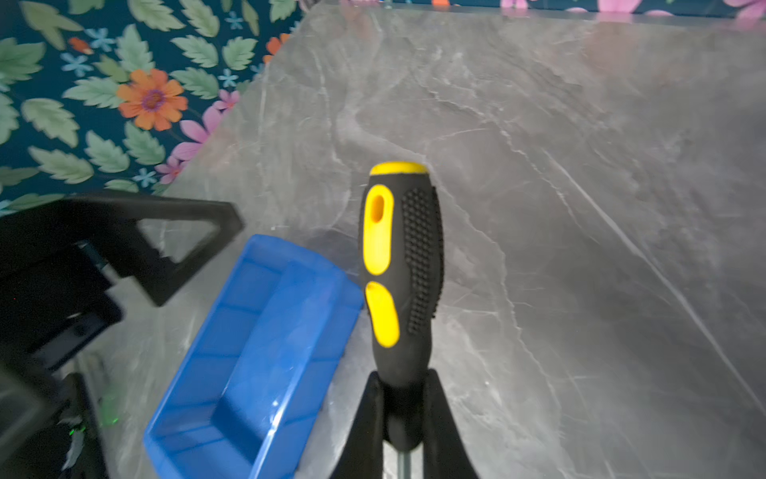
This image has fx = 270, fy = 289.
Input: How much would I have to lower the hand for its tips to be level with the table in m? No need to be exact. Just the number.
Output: 0.15
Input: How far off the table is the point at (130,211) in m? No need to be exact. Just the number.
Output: 0.19
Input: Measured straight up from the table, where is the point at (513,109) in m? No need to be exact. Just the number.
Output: 0.00
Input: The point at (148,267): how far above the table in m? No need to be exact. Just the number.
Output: 0.16
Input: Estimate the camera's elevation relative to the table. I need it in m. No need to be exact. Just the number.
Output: 0.25
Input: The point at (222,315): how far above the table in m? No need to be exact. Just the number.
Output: 0.05
